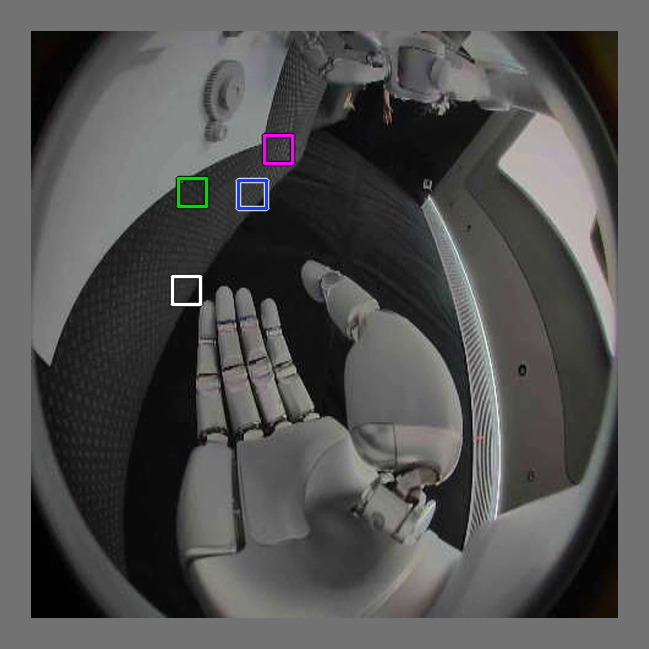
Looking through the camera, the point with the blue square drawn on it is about 321 millimetres away.
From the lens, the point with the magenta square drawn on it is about 327 millimetres away.
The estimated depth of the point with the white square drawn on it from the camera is 219 millimetres.
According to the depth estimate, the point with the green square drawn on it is 146 millimetres from the camera.
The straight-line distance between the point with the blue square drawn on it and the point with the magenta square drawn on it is 130 millimetres.
